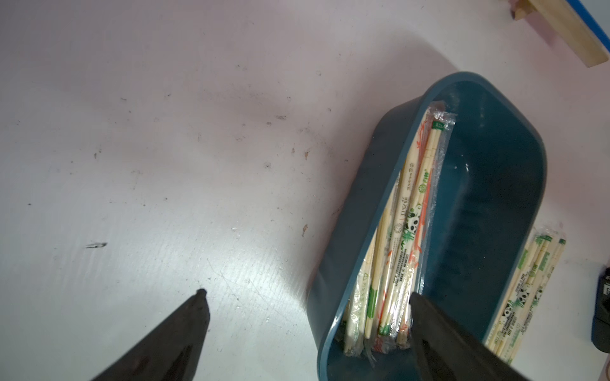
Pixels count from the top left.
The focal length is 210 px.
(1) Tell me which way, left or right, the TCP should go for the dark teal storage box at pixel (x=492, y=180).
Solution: right
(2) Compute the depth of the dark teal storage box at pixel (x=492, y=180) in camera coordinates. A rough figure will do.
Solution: 23 cm
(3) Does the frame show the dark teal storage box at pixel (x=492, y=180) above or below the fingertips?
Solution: above
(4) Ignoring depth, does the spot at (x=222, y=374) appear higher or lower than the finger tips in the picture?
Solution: lower
